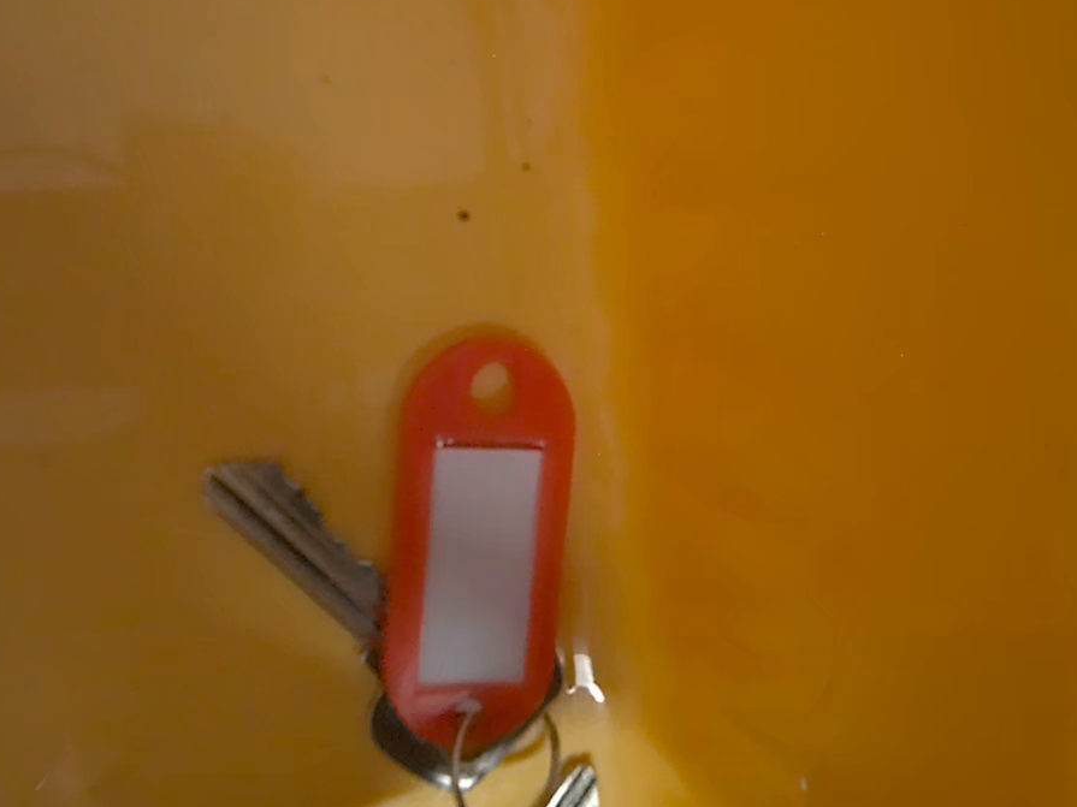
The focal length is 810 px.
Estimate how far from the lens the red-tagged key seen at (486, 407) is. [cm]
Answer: 10.1 cm
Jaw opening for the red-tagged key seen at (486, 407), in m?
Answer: 0.023 m
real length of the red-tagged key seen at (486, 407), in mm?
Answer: 48 mm
